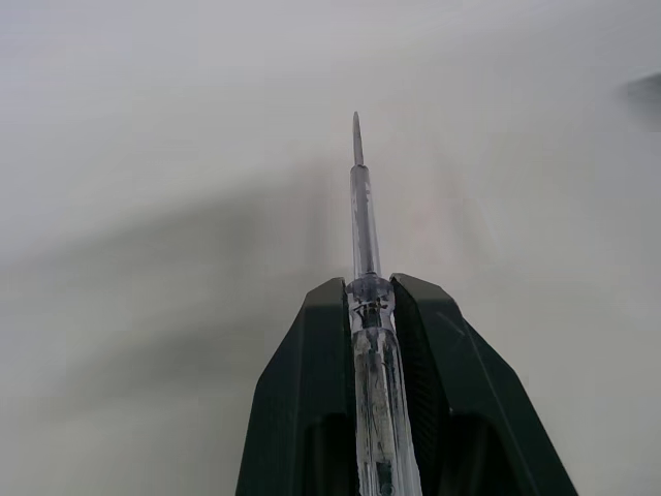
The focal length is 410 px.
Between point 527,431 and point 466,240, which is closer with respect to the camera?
point 527,431

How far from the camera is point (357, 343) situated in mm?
84

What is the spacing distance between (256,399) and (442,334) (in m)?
0.03

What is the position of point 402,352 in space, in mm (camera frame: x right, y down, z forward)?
(14, 21, 84)

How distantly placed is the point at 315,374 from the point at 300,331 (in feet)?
0.04

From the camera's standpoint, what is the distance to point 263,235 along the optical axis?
154 mm

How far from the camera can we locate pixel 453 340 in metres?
0.07

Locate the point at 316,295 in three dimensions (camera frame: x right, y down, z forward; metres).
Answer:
(-0.004, 0.010, 0.088)

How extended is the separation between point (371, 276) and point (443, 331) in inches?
1.25

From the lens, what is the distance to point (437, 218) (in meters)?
0.16

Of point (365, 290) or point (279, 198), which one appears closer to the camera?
point (365, 290)

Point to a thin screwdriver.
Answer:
[358,203]

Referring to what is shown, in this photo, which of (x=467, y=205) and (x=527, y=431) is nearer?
(x=527, y=431)

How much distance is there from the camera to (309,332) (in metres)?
0.07

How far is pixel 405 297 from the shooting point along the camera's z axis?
0.284 feet

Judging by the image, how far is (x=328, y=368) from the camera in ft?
0.21

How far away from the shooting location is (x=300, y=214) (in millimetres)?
159
